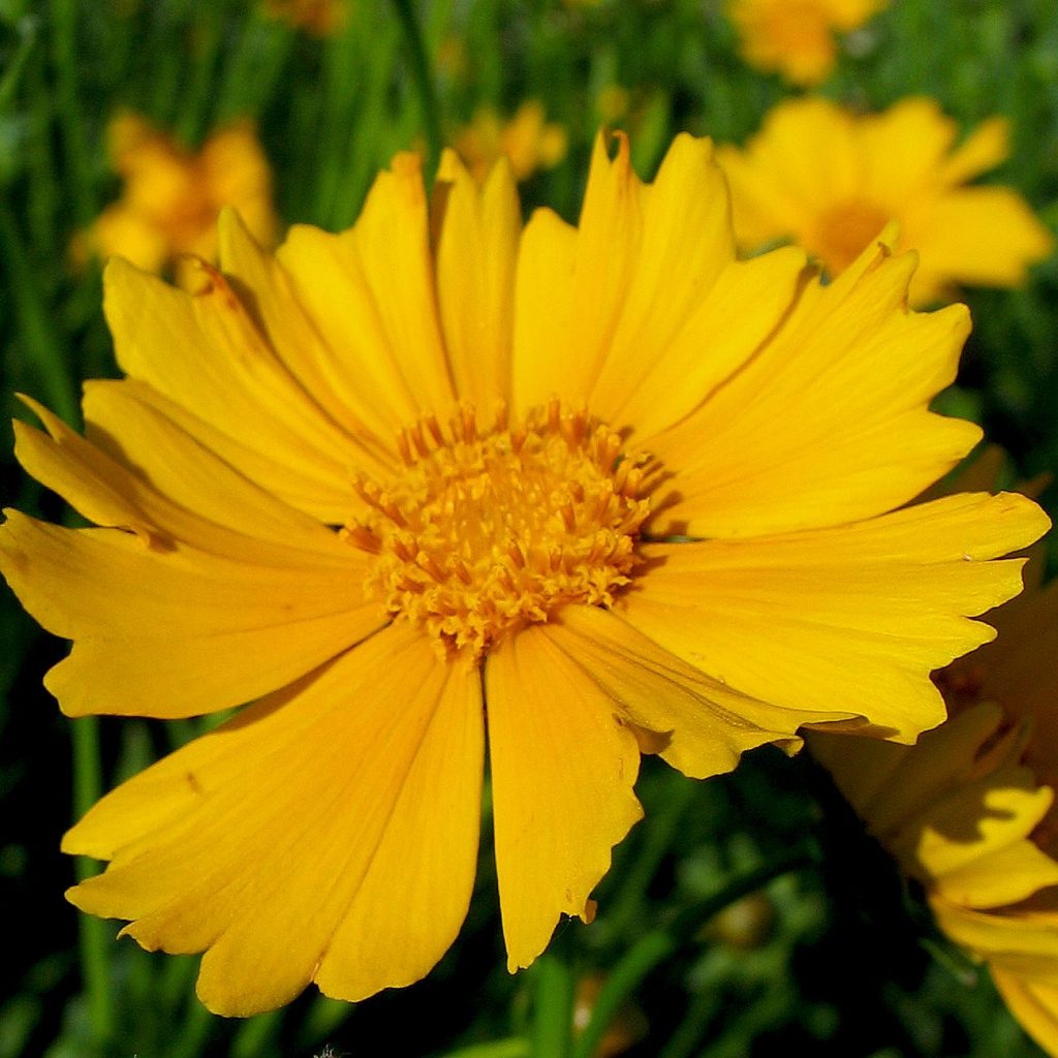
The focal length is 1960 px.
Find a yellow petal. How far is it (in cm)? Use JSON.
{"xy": [839, 605], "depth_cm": 10.1}
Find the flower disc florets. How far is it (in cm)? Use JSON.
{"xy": [501, 523], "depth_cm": 11.3}
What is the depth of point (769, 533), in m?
0.109
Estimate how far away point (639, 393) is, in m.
0.119
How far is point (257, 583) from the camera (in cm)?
11.1
